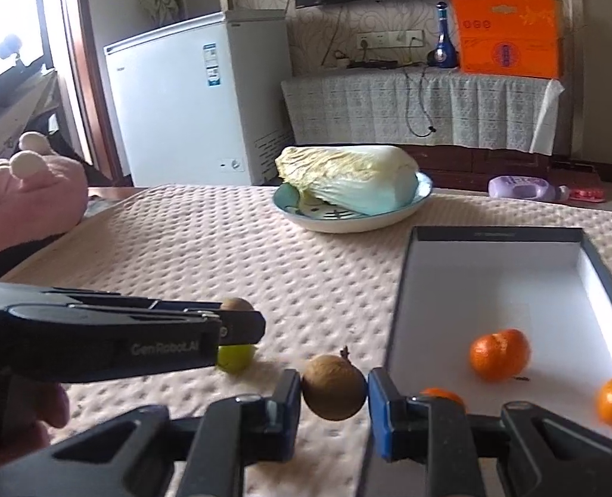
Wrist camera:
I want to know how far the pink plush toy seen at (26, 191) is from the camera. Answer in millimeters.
About 585mm.
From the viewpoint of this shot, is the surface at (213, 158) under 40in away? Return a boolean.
False
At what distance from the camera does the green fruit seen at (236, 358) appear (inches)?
About 12.6in.
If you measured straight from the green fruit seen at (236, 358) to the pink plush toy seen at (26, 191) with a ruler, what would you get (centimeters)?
About 49.6cm.
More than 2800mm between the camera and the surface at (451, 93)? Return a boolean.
False
